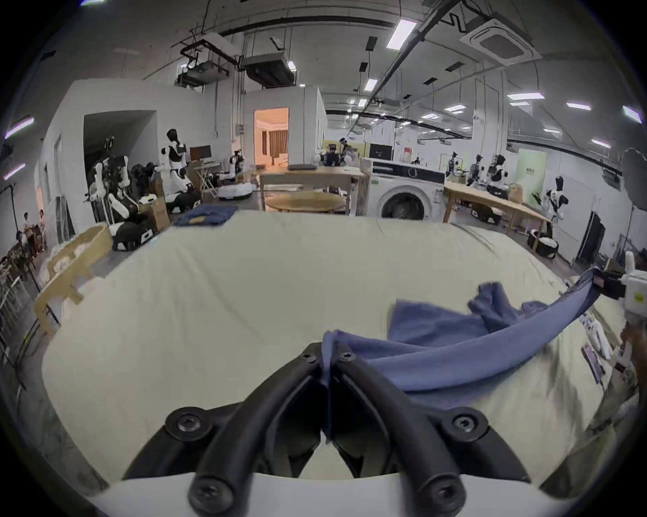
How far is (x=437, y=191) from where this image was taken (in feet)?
4.10

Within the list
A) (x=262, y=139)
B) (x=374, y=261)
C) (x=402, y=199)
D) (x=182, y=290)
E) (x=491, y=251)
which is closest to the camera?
(x=182, y=290)

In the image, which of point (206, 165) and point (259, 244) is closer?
point (259, 244)

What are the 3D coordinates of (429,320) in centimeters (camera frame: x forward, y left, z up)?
(34.4, -21.6, -12.6)

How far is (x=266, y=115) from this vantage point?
507.6cm

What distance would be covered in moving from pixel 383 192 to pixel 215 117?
5958 mm

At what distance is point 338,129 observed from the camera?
6902 mm

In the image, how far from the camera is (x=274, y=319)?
0.35 m

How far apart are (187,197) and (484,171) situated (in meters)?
6.70

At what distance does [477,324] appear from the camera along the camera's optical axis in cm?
32.5

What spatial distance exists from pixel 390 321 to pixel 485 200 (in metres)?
1.60

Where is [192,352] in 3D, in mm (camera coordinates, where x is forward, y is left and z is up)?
(260, 227, -163)

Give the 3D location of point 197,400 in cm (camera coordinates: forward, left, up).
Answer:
(19.2, 18.3, -20.7)

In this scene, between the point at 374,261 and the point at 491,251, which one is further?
the point at 491,251

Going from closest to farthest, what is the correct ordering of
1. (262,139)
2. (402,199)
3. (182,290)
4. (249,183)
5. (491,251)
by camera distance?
(182,290) → (491,251) → (402,199) → (249,183) → (262,139)

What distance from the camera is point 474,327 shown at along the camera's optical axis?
32.0 centimetres

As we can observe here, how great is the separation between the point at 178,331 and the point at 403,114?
9.34m

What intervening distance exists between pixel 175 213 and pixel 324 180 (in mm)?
3024

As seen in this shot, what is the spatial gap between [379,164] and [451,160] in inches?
239.64

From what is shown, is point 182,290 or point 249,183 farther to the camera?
point 249,183

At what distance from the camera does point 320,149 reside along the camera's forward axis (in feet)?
19.95

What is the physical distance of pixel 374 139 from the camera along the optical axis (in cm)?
670.5

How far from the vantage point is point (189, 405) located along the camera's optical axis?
0.18 meters
